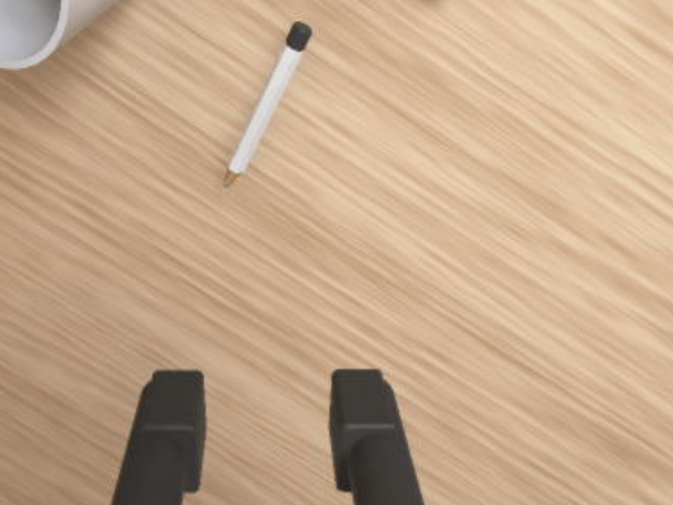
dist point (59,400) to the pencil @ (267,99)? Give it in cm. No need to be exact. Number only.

35

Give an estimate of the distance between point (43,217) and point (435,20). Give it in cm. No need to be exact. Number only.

28

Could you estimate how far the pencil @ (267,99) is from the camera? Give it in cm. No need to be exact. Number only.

32

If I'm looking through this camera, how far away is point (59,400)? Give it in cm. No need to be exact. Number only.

53

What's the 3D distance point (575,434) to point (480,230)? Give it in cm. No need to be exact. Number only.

16

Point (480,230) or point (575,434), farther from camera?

point (575,434)

